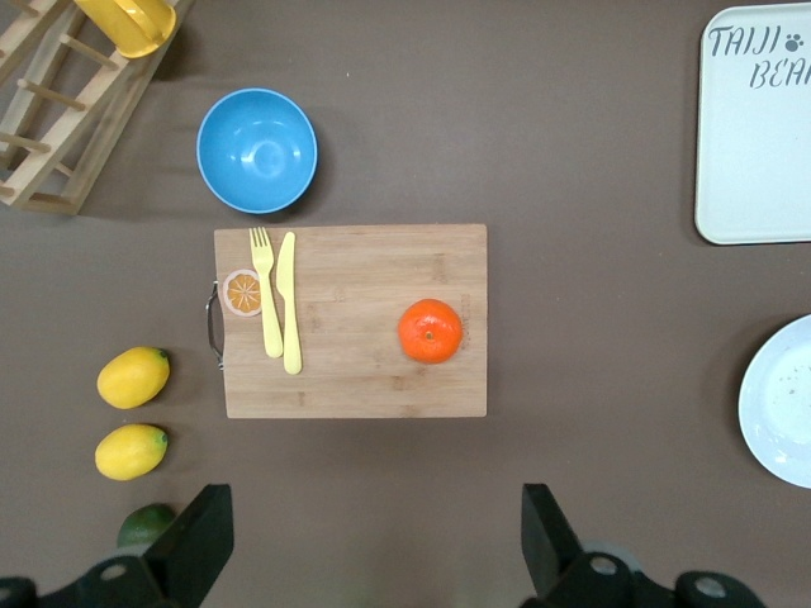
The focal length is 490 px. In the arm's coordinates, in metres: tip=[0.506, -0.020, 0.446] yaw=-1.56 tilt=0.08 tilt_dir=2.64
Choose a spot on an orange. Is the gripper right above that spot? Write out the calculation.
Orange: at (428, 328)
Spot straight below the gripper: (414, 309)
Error right in the picture ~ 0.016 m
Error up in the picture ~ -0.019 m
Picture right, in the arm's axes = (cos(yaw), sin(yaw)) = (cos(-1.56), sin(-1.56)) = (0.011, -1.000)
Picture up, in the arm's axes = (-sin(yaw), cos(yaw)) = (1.000, 0.011)
Move = error right * picture right + error up * picture up = 0.016 * (0.011, -1.000) + (-0.019) * (1.000, 0.011) = (-0.019, -0.016) m
Target = tip + move = (0.506, -0.020) + (-0.019, -0.016) = (0.487, -0.036) m
Distance to move = sqrt((-0.019)**2 + (-0.016)**2) = 0.025 m
Lined up (within 0.02 m)? 0.025 >= 0.02, so no
